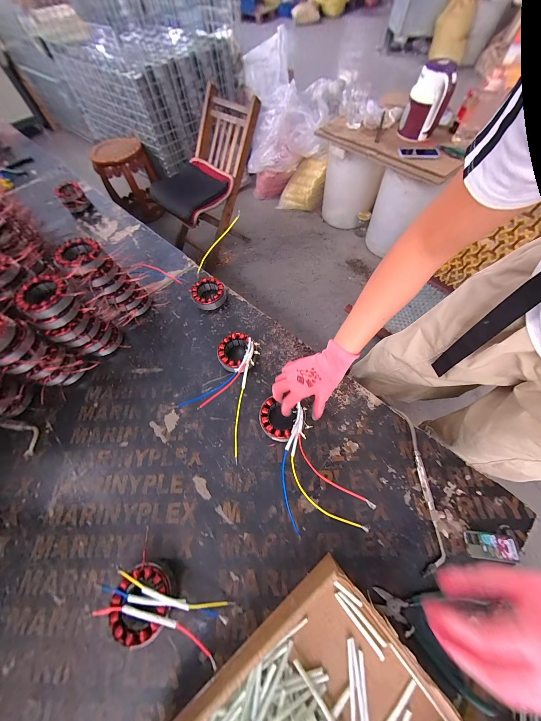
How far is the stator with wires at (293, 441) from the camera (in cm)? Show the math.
Endpoints: (267, 398), (367, 532)
Physical span ≈ 29.7 cm
Apparent span = √((367 - 267)² + (532 - 398)²) = 167 px
Focal length ≈ 230 px
Depth = focal length · physical span / apparent span = 230 · 29.7 / 167 = 40.9 cm
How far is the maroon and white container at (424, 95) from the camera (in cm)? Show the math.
Endpoints: (446, 60), (410, 140)
Physical span ≈ 38.7 cm
Apparent span = √((446 - 410)² + (140 - 60)²) = 88 px
Depth = focal length · physical span / apparent span = 230 · 38.7 / 88 = 101.1 cm
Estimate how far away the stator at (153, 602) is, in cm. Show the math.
Endpoints: (102, 589), (214, 659)
Physical span ≈ 19.5 cm
Apparent span = √((214 - 102)² + (659 - 589)²) = 132 px
Depth = focal length · physical span / apparent span = 230 · 19.5 / 132 = 34.0 cm
